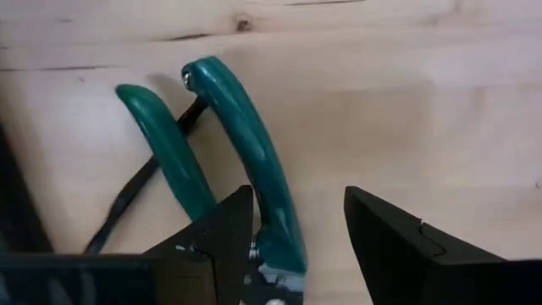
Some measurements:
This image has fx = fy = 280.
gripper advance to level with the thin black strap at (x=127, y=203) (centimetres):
2.1
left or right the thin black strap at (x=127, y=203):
left
